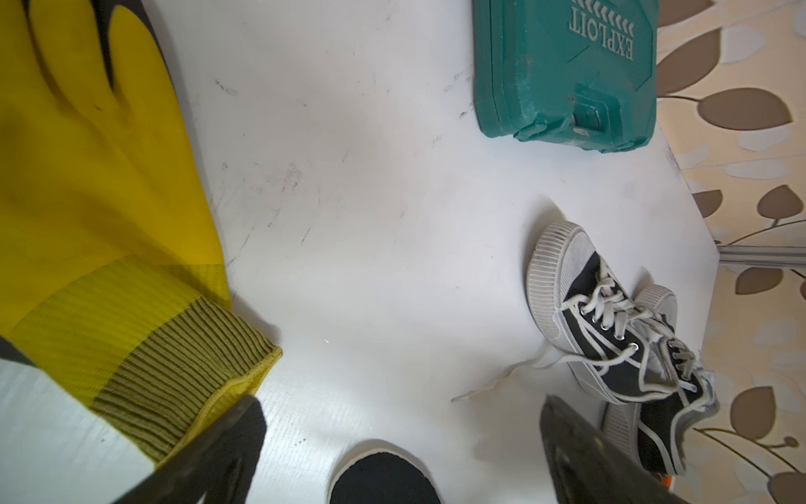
### The shoe @ (605,337) is to the right of the end effector, true?
yes

### How far from the tips of my gripper is the teal tool case @ (563,55)?
Estimated at 28.0 cm.

### Estimate depth: the shoe @ (605,337).
Depth: 29.0 cm.

